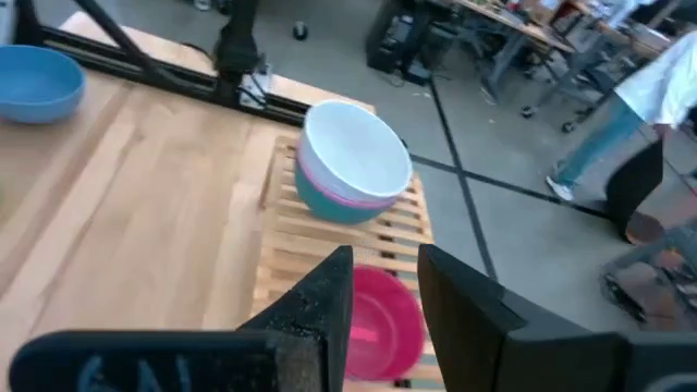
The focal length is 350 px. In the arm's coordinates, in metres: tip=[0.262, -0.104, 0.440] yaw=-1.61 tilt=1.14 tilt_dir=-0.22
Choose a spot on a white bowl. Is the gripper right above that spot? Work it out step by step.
White bowl: pixel (352, 151)
Where the gripper would land: below the image
Offset right in the image ≈ 0.075 m
Offset up in the image ≈ 0.325 m
Image right, in the arm's axes = (cos(yaw), sin(yaw)) = (cos(-1.61), sin(-1.61)) = (-0.039, -0.999)
Image up, in the arm's axes = (-sin(yaw), cos(yaw)) = (0.999, -0.039)
Move = offset right × image right + offset up × image up = 0.075 × (-0.039, -0.999) + 0.325 × (0.999, -0.039) = (0.322, -0.088) m
New position = tip + move = (0.262, -0.104) + (0.322, -0.088) = (0.584, -0.192) m
Distance to move = √(0.322² + (-0.088)²) = 0.334 m
Lined up (within 0.02 m)? 0.334 ≥ 0.02, so no
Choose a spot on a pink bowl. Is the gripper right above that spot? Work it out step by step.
Pink bowl: pixel (388, 330)
Where the gripper would land: below the image
Offset right in the image ≈ 0.142 m
Offset up in the image ≈ 0.101 m
Image right, in the arm's axes = (cos(yaw), sin(yaw)) = (cos(-1.61), sin(-1.61)) = (-0.039, -0.999)
Image up, in the arm's axes = (-sin(yaw), cos(yaw)) = (0.999, -0.039)
Move = offset right × image right + offset up × image up = 0.142 × (-0.039, -0.999) + 0.101 × (0.999, -0.039) = (0.095, -0.146) m
New position = tip + move = (0.262, -0.104) + (0.095, -0.146) = (0.357, -0.250) m
Distance to move = √(0.095² + (-0.146)²) = 0.174 m
Lined up (within 0.02 m)? 0.174 ≥ 0.02, so no
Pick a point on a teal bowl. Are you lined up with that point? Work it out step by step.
Teal bowl: pixel (328, 210)
Where the gripper would land: below the image
Offset right in the image ≈ 0.049 m
Offset up in the image ≈ 0.216 m
Image right, in the arm's axes = (cos(yaw), sin(yaw)) = (cos(-1.61), sin(-1.61)) = (-0.039, -0.999)
Image up, in the arm's axes = (-sin(yaw), cos(yaw)) = (0.999, -0.039)
Move = offset right × image right + offset up × image up = 0.049 × (-0.039, -0.999) + 0.216 × (0.999, -0.039) = (0.214, -0.057) m
New position = tip + move = (0.262, -0.104) + (0.214, -0.057) = (0.476, -0.161) m
Distance to move = √(0.214² + (-0.057)²) = 0.221 m
Lined up (within 0.02 m)? 0.221 ≥ 0.02, so no
